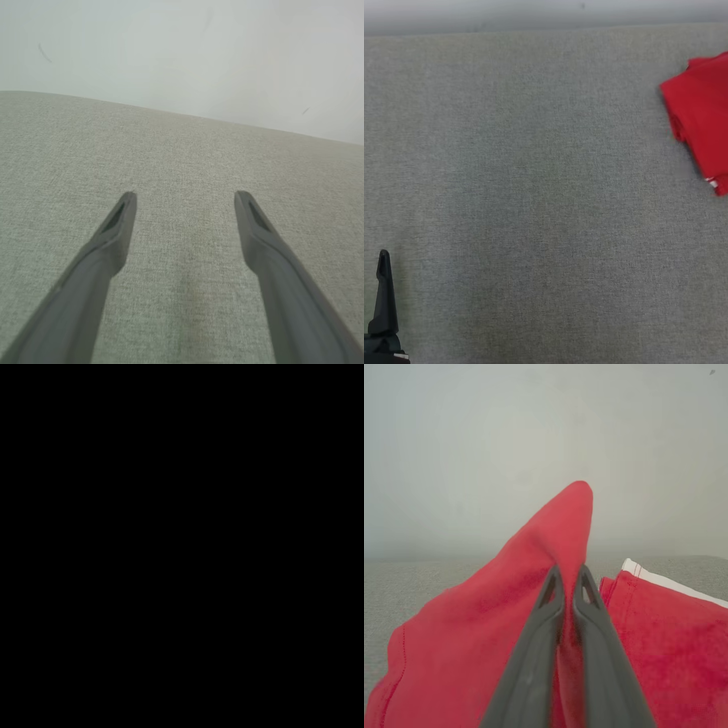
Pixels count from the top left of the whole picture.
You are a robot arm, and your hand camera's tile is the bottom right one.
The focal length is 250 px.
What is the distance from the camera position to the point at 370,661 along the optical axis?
202mm

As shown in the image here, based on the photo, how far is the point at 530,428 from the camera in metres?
0.352

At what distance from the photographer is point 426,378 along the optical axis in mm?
315

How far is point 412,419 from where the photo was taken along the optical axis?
0.350 m

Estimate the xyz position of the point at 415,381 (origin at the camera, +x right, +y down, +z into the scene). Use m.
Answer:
(-0.158, -0.201, 0.318)

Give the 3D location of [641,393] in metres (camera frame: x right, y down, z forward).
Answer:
(0.125, -0.201, 0.309)

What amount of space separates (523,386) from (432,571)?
9.78 inches

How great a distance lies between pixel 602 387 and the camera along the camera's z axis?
31.0 centimetres

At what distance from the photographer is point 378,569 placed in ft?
0.894

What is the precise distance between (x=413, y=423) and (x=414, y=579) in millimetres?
224

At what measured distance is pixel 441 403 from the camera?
1.097 ft

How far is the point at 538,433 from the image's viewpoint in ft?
1.170

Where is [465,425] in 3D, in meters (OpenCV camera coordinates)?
(-0.109, -0.166, 0.353)

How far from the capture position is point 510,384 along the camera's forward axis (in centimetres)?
31.6
